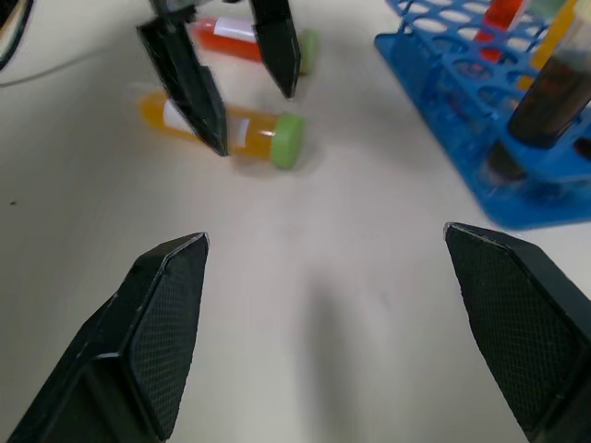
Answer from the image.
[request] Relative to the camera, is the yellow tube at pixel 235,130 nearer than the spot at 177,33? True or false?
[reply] False.
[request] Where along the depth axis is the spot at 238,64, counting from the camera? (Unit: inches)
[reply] 11.8 inches.
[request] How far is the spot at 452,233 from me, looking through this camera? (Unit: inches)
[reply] 3.9 inches.
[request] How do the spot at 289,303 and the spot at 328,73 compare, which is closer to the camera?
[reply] The spot at 289,303.
